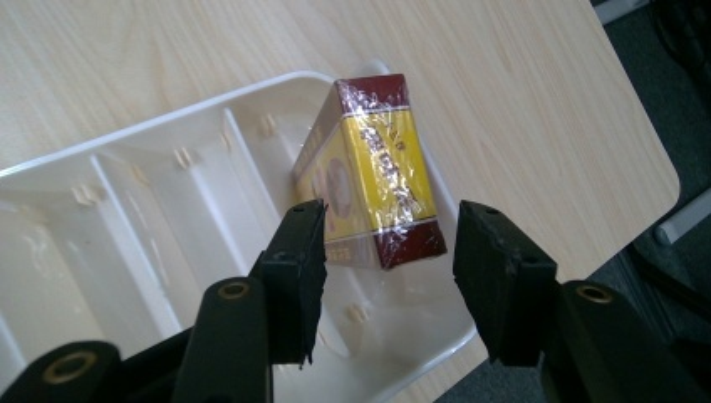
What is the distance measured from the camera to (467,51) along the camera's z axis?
27.5cm

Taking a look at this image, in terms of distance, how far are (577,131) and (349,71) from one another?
0.19 meters

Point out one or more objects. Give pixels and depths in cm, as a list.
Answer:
- box (378,158): 11.1 cm
- tray (51,252): 18.5 cm

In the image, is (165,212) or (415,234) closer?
(415,234)

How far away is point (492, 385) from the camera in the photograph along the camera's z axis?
2.936ft

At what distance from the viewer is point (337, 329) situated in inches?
8.53

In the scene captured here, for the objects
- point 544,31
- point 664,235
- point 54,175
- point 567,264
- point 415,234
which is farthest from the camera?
point 664,235

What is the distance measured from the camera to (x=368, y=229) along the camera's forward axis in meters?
0.11

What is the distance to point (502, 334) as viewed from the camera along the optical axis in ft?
0.24

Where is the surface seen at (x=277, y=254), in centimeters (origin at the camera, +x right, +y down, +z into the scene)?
(-1.6, 1.1, 7.4)

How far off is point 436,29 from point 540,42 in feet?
0.31

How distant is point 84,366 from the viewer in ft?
0.17

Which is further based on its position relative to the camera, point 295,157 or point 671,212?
point 671,212

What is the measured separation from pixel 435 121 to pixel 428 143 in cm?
1.7

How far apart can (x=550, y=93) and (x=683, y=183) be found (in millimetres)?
1252

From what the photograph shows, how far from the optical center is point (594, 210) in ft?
0.95

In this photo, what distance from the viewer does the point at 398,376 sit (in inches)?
5.60

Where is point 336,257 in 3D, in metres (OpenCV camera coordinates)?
(-0.008, 0.024, 0.157)
